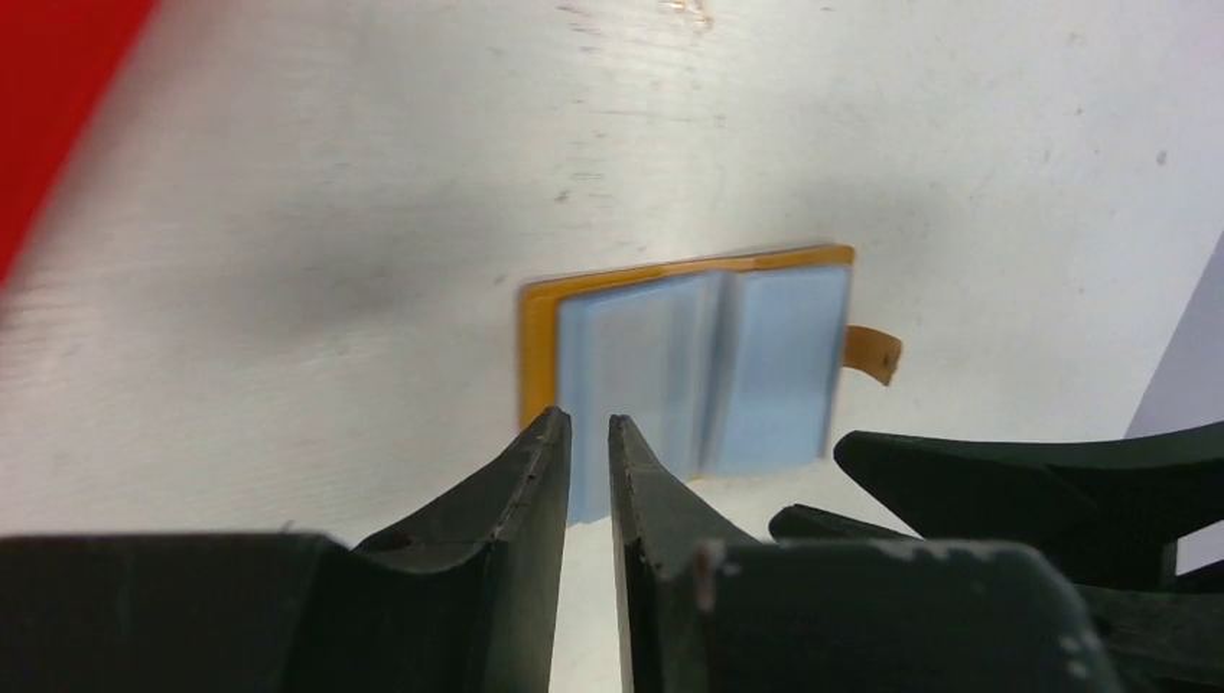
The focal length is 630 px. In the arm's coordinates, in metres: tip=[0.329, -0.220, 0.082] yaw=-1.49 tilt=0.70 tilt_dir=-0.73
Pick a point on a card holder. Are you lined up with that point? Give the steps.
Card holder: pixel (537, 347)
Going straight down, the gripper lands at: (479, 327)
Error right in the picture ≈ 0.019 m
Error up in the picture ≈ -0.011 m
Picture right, in the arm's axes = (cos(yaw), sin(yaw)) = (cos(-1.49), sin(-1.49)) = (0.081, -0.997)
Picture up, in the arm's axes = (-sin(yaw), cos(yaw)) = (0.997, 0.081)
Move = error right × picture right + error up × picture up = 0.019 × (0.081, -0.997) + (-0.011) × (0.997, 0.081) = (-0.009, -0.020) m
New position = tip + move = (0.329, -0.220) + (-0.009, -0.020) = (0.320, -0.240) m
Distance to move = √((-0.009)² + (-0.020)²) = 0.022 m
Lined up (within 0.02 m)? 0.022 ≥ 0.02, so no
